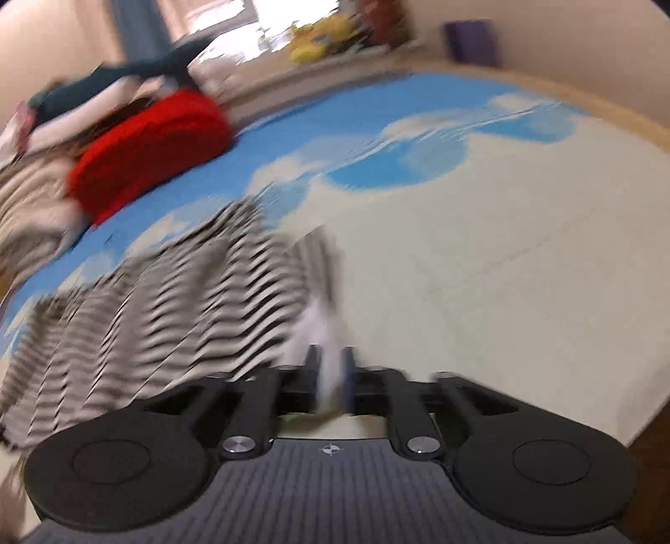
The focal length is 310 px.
Point (529, 212) sits 0.307 m from the camera.
The front-to-back separation from point (375, 515) back to point (230, 55) is 1.106 m.
The distance separating point (230, 55) and point (386, 242) is roughly 1.419 m.
